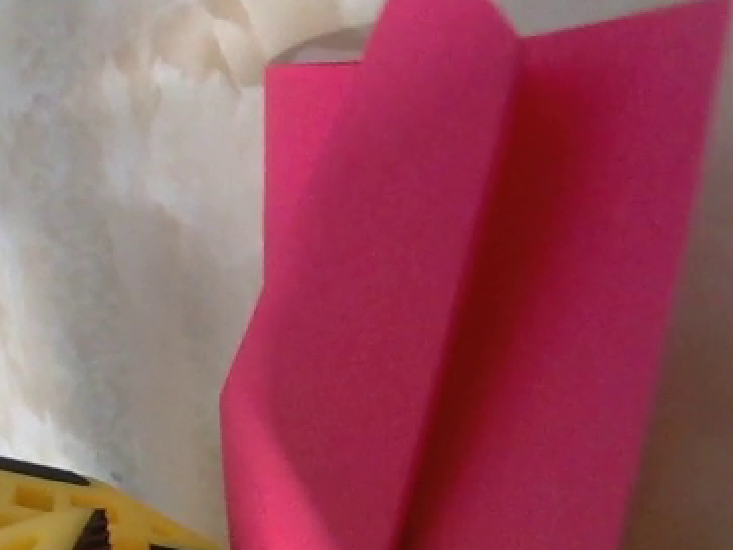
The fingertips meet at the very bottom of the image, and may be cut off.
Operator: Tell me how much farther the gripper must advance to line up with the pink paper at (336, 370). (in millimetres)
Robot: 7 millimetres
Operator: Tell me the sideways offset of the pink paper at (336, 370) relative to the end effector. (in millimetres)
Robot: 9 millimetres right
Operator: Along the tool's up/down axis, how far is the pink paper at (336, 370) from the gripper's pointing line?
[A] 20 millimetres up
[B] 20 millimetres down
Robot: A
